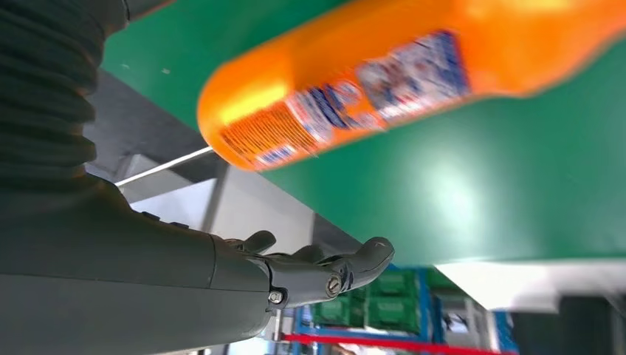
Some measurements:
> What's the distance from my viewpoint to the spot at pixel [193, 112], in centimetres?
32.2 cm
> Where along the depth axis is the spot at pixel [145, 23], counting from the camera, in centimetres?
23.9 cm
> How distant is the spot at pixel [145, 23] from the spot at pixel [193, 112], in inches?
3.8 in
